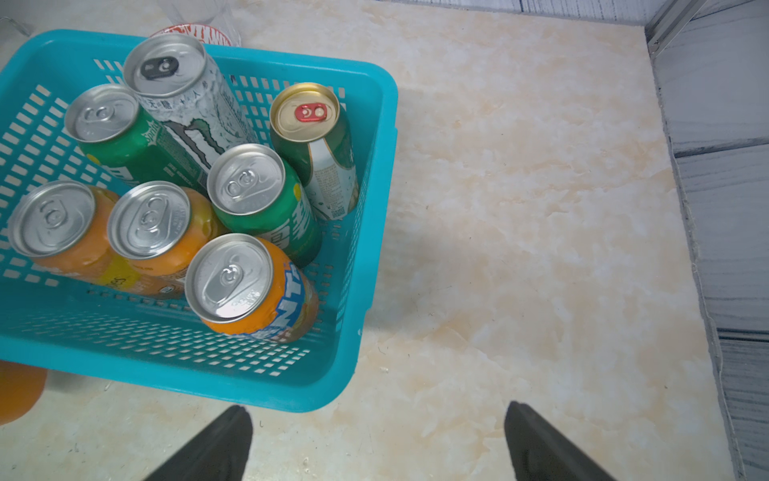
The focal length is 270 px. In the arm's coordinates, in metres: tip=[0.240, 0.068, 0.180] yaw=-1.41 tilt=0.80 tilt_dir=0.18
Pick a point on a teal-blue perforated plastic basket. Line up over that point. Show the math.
Teal-blue perforated plastic basket: pixel (291, 385)
Going straight down, the gripper lands at: (382, 375)
Gap right in the image ≈ -0.054 m
Gap up in the image ≈ 0.000 m
Image right, in the arm's axes = (cos(yaw), sin(yaw)) = (cos(-1.41), sin(-1.41)) = (0.160, -0.987)
Image up, in the arm's axes = (-sin(yaw), cos(yaw)) = (0.987, 0.160)
Move = gap right × image right + gap up × image up = -0.054 × (0.160, -0.987) + 0.000 × (0.987, 0.160) = (-0.009, 0.053) m
Target = tip + move = (0.240, 0.068) + (-0.009, 0.053) = (0.231, 0.121) m
Length of the move = √((-0.009)² + 0.053²) = 0.054 m
Lined up before the move (within 0.02 m)? 0.054 ≥ 0.02, so no
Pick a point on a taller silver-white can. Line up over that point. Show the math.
Taller silver-white can: pixel (187, 104)
Going straight down, the gripper lands at: (382, 375)
Gap right in the image ≈ -0.128 m
Gap up in the image ≈ 0.158 m
Image right, in the arm's axes = (cos(yaw), sin(yaw)) = (cos(-1.41), sin(-1.41)) = (0.160, -0.987)
Image up, in the arm's axes = (-sin(yaw), cos(yaw)) = (0.987, 0.160)
Move = gap right × image right + gap up × image up = -0.128 × (0.160, -0.987) + 0.158 × (0.987, 0.160) = (0.135, 0.152) m
Target = tip + move = (0.240, 0.068) + (0.135, 0.152) = (0.375, 0.220) m
Length of the move = √(0.135² + 0.152²) = 0.203 m
Lined up before the move (within 0.02 m)? 0.203 ≥ 0.02, so no
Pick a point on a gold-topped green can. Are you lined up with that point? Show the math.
Gold-topped green can: pixel (312, 137)
Going straight down, the gripper lands at: (382, 375)
Gap right in the image ≈ -0.054 m
Gap up in the image ≈ 0.156 m
Image right, in the arm's axes = (cos(yaw), sin(yaw)) = (cos(-1.41), sin(-1.41)) = (0.160, -0.987)
Image up, in the arm's axes = (-sin(yaw), cos(yaw)) = (0.987, 0.160)
Move = gap right × image right + gap up × image up = -0.054 × (0.160, -0.987) + 0.156 × (0.987, 0.160) = (0.145, 0.078) m
Target = tip + move = (0.240, 0.068) + (0.145, 0.078) = (0.385, 0.146) m
Length of the move = √(0.145² + 0.078²) = 0.165 m
Lined up (within 0.02 m)? 0.165 ≥ 0.02, so no
